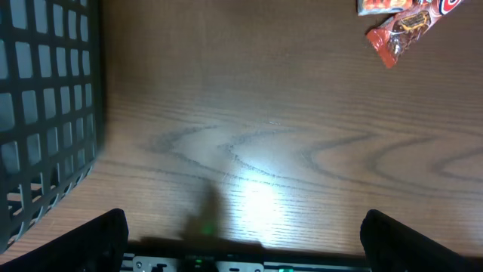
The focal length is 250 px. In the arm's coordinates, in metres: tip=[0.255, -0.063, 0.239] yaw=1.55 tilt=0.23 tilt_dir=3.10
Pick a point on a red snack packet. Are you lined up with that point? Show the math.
Red snack packet: pixel (391, 38)
Going straight down, the gripper lands at: (241, 119)
Error right in the picture ≈ 0.183 m
Error up in the picture ≈ 0.107 m
Picture right, in the arm's axes = (cos(yaw), sin(yaw)) = (cos(1.55), sin(1.55)) = (0.021, 1.000)
Picture up, in the arm's axes = (-sin(yaw), cos(yaw)) = (-1.000, 0.021)
Move = error right × picture right + error up × picture up = 0.183 × (0.021, 1.000) + 0.107 × (-1.000, 0.021) = (-0.103, 0.185) m
Goal = tip + move = (0.255, -0.063) + (-0.103, 0.185) = (0.152, 0.122) m
Distance to move = √((-0.103)² + 0.185²) = 0.212 m
Lined up (within 0.02 m)? 0.212 ≥ 0.02, so no
